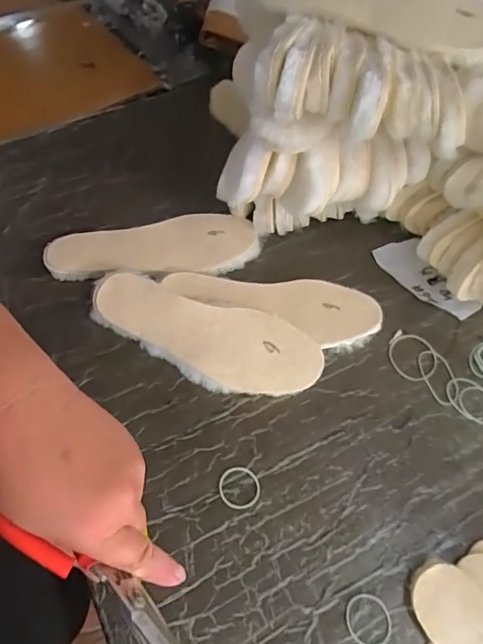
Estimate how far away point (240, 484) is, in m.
0.51
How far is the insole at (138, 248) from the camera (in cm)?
64.7
